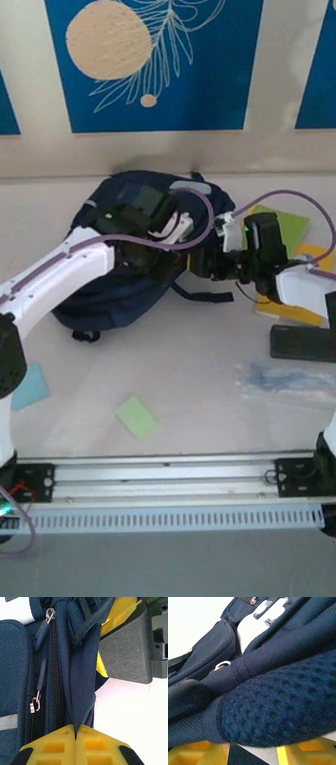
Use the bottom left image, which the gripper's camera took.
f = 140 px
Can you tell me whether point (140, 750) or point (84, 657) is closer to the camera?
point (84, 657)

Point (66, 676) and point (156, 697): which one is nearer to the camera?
That's point (66, 676).

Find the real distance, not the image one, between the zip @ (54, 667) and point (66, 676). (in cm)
I'd say 1.5 centimetres.

